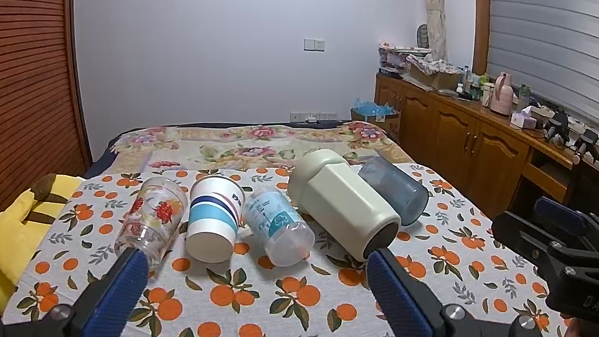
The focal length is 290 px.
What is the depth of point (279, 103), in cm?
230.7
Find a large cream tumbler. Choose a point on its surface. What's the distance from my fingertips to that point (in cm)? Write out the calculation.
Where the fingertips would meet: pixel (258, 246), depth ≈ 13.1 cm
Large cream tumbler: pixel (344, 209), depth ≈ 30.4 cm
Ahead = object depth − fingertip depth = 30.4 − 13.1 = 17.3 cm
Right of the fingertips ≈ 9.3 cm
Down from the fingertips ≈ 0.7 cm
Straight-line distance = √(ahead² + right² + down²) = √(17.3² + 9.3² + 0.7²) = 19.7 cm
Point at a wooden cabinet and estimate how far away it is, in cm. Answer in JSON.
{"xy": [473, 150], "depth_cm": 129.3}
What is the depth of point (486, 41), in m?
1.427
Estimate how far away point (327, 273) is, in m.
0.299
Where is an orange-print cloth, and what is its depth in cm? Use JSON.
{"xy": [242, 334], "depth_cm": 22.8}
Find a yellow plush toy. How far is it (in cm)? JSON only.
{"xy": [16, 235], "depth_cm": 39.4}
